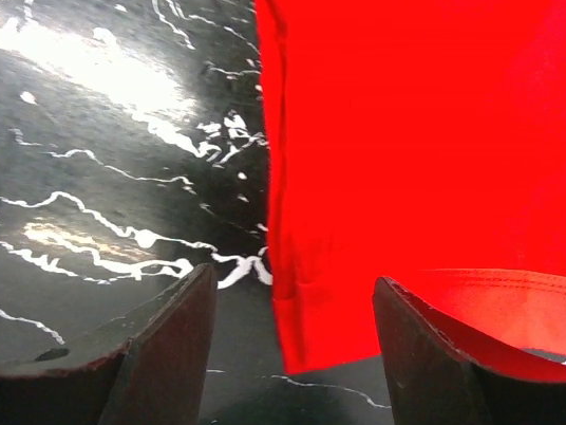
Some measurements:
In terms of distance to the camera, between point column 294, row 359 and point column 209, row 164 the larger belongs to point column 294, row 359.
The distance from the camera to point column 258, row 152 is 6 in.
The camera depth at point column 422, row 407 is 3 in.
